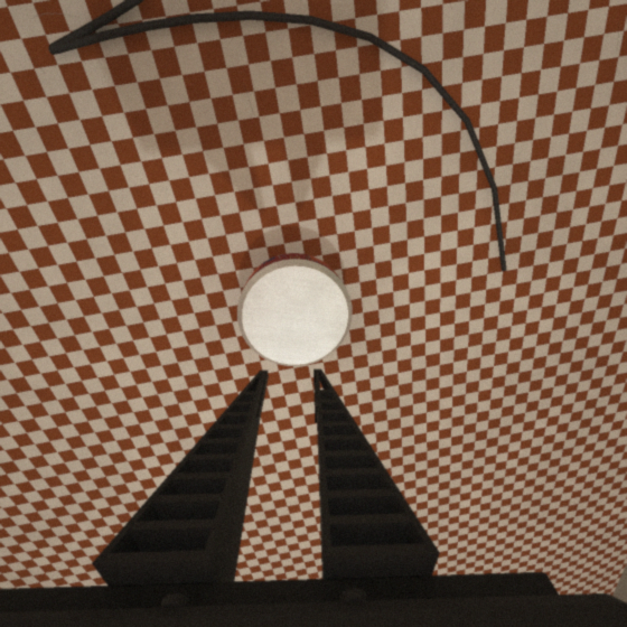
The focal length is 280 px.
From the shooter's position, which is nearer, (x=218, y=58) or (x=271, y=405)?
(x=218, y=58)

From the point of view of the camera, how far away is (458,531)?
0.37 metres

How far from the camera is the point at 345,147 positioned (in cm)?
19.7

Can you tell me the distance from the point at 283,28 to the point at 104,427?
34.5cm

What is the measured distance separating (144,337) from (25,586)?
0.38 m

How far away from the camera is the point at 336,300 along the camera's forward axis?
7.88 inches

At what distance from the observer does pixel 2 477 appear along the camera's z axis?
0.27 m

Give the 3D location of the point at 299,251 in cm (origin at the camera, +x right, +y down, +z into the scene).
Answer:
(-1.1, -4.9, 22.0)

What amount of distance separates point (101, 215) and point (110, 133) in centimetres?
5.3

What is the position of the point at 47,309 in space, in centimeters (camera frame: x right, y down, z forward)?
(-20.8, -0.3, 21.8)

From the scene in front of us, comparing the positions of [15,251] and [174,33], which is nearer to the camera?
[174,33]

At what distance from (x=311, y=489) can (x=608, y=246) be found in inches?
14.76

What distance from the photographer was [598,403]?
31.2 cm

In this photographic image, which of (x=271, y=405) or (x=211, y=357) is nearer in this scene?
(x=211, y=357)

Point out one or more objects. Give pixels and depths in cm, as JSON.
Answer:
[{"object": "can", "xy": [295, 310], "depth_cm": 20.0}]

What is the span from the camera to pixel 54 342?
22.7cm

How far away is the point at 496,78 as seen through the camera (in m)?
0.19

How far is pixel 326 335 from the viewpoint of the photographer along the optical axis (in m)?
0.21
